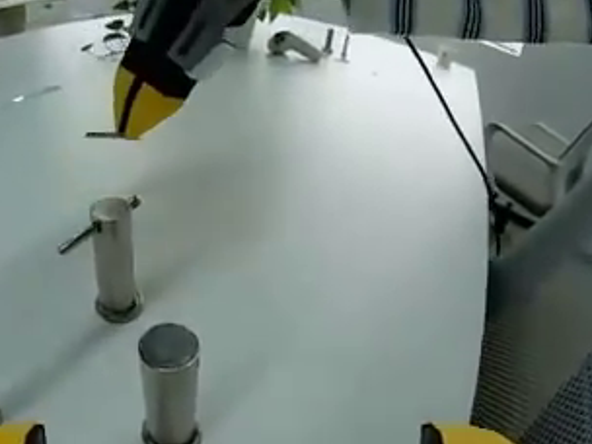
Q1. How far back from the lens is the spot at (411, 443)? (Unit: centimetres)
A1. 17.6 centimetres

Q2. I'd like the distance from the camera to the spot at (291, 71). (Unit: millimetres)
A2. 753 millimetres

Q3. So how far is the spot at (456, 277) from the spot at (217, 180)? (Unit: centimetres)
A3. 21.0 centimetres

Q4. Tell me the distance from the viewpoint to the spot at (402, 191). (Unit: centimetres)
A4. 40.0 centimetres

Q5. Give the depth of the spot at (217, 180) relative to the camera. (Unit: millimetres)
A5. 345 millimetres

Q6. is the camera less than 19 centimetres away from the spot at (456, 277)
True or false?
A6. False

